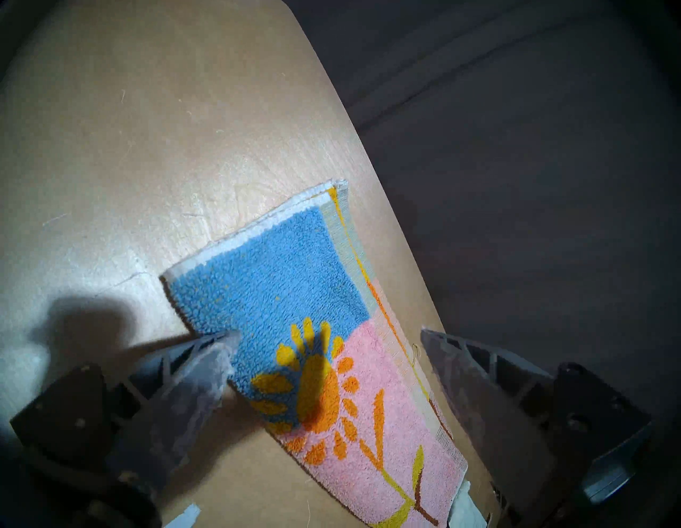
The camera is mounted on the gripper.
I'd like the distance from the camera to the point at (331, 33). Measure in centimeters. Roughly is fine.
=> 71 cm.
I'd like the distance from the camera to the point at (366, 258). Measure in centimeters. Roughly is fine.
=> 27 cm.
I'd like the distance from the camera to the point at (308, 162). Measure in centimeters. Roughly is fine.
=> 24 cm.
I'd like the distance from the camera to the point at (426, 178). Measure in centimeters. Roughly is fine.
=> 80 cm.
I'd like the distance from the camera to the point at (192, 394). Measure in centimeters. Roughly is fine.
=> 7 cm.
